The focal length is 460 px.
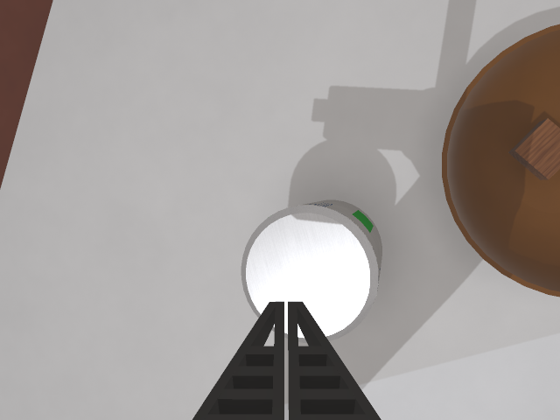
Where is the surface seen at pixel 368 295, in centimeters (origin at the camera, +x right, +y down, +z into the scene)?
(4.5, 4.3, 23.6)

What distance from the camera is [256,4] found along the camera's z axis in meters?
0.354

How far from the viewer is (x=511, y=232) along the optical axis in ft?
1.005

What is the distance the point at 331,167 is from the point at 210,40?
0.138 meters

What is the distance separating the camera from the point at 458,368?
1.090ft

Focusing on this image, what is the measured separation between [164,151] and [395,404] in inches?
10.42

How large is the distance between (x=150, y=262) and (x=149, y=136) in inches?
4.06

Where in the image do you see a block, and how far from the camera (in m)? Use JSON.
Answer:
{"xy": [540, 150], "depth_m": 0.295}

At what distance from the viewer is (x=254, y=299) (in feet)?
0.819

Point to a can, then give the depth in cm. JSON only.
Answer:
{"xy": [315, 264], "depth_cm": 24.1}

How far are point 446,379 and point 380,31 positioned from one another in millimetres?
255

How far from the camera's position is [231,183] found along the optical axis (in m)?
0.365

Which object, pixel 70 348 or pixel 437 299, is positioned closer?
pixel 437 299

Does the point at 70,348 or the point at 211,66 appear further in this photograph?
the point at 70,348

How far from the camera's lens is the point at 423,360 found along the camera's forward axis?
338mm

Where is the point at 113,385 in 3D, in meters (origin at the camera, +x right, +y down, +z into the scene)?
(-0.143, 0.150, 0.399)

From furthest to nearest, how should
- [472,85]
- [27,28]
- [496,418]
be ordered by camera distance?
1. [27,28]
2. [496,418]
3. [472,85]

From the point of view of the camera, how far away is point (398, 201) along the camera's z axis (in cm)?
33.7

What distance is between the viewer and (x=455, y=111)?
272 millimetres
